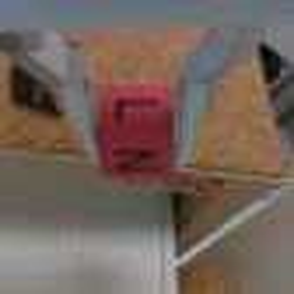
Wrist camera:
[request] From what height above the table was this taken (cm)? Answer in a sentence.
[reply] The camera is at 21.6cm.
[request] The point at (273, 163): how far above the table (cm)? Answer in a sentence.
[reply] It's 0.0cm up.
